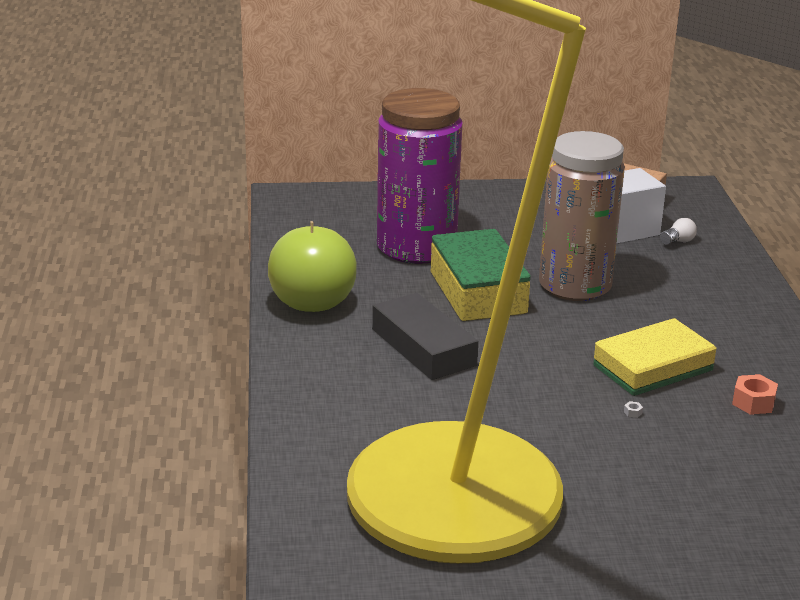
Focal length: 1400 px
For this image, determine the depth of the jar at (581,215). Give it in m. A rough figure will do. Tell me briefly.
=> The camera is 1.2 m from the jar at (581,215).
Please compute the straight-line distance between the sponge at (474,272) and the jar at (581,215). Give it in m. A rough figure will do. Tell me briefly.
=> roughly 0.1 m
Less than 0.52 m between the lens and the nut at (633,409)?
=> no
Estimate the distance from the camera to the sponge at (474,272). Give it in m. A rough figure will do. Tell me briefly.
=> 1.3 m from the camera.
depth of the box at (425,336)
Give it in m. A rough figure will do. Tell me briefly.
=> Close to 1.2 m.
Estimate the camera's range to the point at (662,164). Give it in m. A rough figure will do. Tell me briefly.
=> Maybe 3.6 m.
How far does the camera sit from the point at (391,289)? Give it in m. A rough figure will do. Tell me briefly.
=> Approximately 1.3 m.
